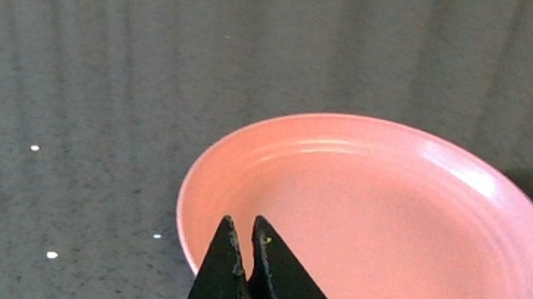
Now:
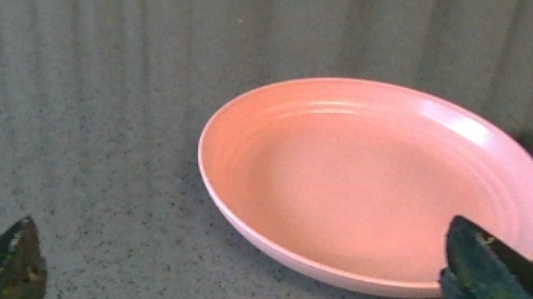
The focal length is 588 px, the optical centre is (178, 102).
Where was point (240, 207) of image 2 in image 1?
hidden
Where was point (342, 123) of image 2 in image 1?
[335, 164]
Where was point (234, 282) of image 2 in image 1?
out of view
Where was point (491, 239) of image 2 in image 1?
on the gripper
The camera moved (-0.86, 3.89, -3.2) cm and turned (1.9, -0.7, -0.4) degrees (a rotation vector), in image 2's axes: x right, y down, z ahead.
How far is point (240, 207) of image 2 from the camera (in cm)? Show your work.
In image 1: hidden, so can't triangulate
Depth by eye ≈ 32.8 cm
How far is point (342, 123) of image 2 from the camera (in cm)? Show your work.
In image 1: (335, 164)
Lens distortion: small
Without the rotation = (335, 164) rotated by (-1.9, 0.7, 0.4) degrees = (343, 185)
Shift in y = 185 - 123 = 62 px
Pixels from centre = 185 - 102 = 83 px
Depth = (focal length × move down - pixels from centre × move ahead) / shift = (588 × 3.89 - 83 × (-3.2)) / 62 = (2287.32 - (-265.6)) / 62 = 2552.92 / 62 = 41.2 cm
